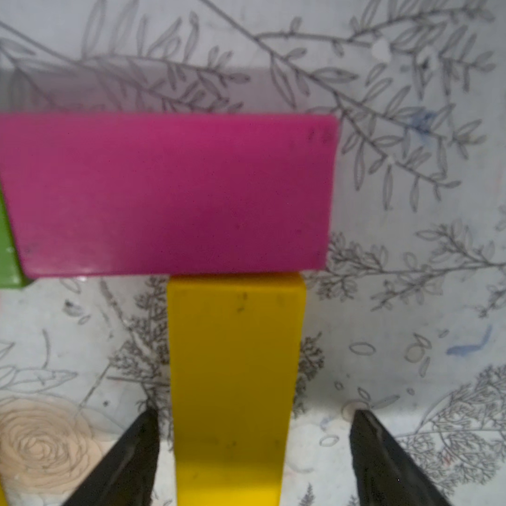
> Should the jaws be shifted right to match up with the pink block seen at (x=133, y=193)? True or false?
False
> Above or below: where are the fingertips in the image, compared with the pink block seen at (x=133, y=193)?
Below
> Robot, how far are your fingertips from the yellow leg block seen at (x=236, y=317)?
1.8 inches
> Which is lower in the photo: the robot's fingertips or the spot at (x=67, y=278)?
The robot's fingertips
